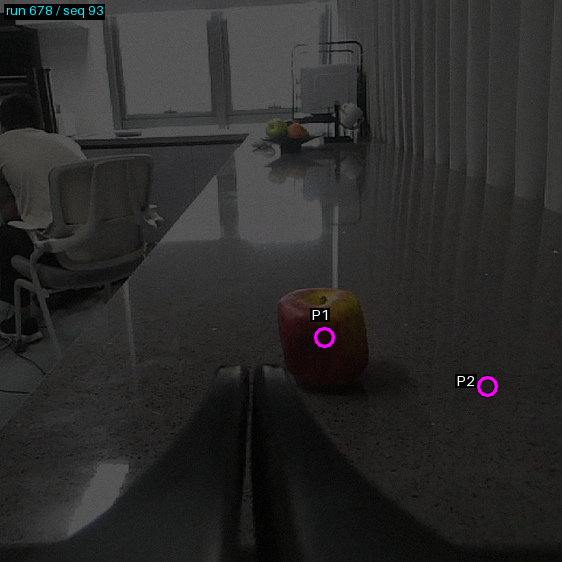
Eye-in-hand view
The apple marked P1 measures 6.0 centimeters across.
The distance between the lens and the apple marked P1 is 40.2 centimeters.
